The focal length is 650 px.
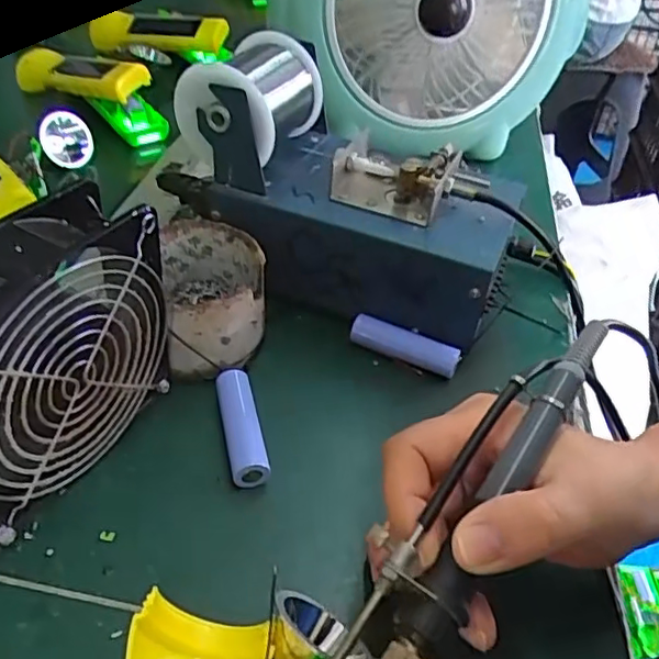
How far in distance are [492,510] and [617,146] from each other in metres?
1.733

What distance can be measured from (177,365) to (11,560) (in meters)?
0.122

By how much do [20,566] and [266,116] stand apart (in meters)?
0.249

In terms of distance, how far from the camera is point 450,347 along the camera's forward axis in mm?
384

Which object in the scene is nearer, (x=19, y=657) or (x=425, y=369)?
(x=19, y=657)

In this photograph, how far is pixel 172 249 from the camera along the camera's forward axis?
0.397m

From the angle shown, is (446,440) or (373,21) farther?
(373,21)

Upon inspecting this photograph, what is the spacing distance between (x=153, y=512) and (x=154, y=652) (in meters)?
0.075

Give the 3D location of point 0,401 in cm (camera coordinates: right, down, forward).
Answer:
(-12.3, 2.7, 24.5)

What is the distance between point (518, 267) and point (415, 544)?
10.71 inches

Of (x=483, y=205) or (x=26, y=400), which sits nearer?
(x=26, y=400)

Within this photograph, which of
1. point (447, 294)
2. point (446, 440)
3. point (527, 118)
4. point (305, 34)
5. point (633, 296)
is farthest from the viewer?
point (633, 296)

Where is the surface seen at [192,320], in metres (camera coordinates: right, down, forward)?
(-0.070, -0.005, 0.335)

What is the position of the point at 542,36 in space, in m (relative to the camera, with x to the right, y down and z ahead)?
(0.185, -0.254, 0.567)

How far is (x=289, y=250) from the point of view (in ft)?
1.312

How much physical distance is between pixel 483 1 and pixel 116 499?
52.4cm

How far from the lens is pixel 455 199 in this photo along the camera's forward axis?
394 millimetres

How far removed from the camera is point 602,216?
2.476 ft

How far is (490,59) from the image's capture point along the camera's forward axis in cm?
62.6

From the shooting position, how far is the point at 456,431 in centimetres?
25.0

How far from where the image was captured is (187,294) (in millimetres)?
405

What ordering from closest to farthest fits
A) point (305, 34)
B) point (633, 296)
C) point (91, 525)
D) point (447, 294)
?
point (91, 525) → point (447, 294) → point (305, 34) → point (633, 296)

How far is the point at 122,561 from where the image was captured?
28.5cm
